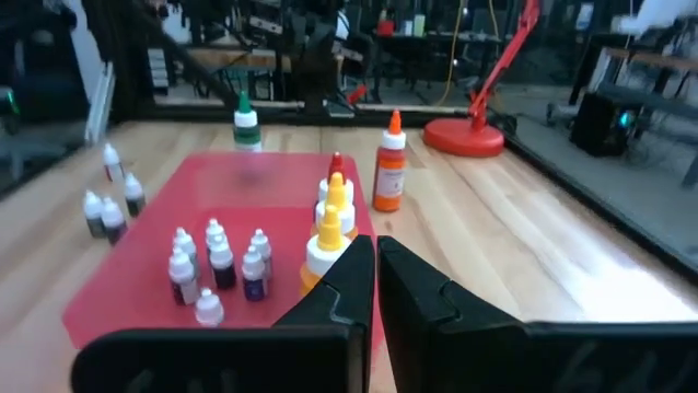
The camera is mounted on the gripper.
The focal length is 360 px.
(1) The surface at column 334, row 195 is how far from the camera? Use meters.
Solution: 0.241 m.
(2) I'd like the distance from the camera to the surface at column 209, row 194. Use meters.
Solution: 0.418 m.
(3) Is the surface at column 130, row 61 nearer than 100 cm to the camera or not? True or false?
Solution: True.
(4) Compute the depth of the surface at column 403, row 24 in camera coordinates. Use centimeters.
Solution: 340.2 cm.
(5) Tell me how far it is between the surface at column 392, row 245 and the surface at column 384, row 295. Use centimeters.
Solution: 1.3 cm.
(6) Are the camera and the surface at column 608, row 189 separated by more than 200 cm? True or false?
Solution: True.
